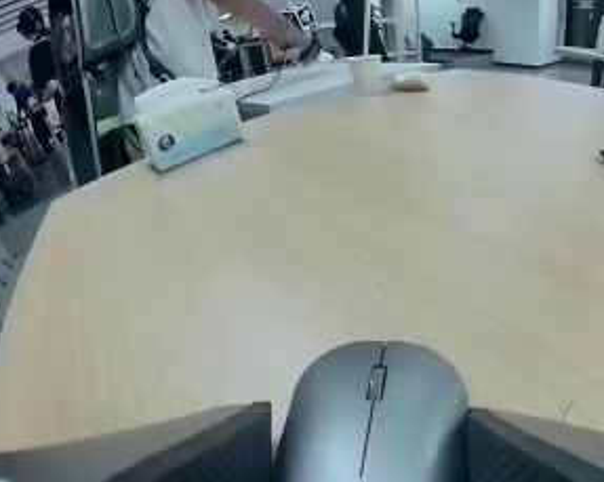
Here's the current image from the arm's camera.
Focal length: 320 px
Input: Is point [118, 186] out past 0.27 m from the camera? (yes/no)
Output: Yes
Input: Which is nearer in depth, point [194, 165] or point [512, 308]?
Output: Point [512, 308]
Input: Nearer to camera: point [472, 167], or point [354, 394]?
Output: Point [354, 394]
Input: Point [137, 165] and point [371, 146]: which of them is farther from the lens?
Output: Point [137, 165]
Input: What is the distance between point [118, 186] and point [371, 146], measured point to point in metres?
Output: ~0.348 m
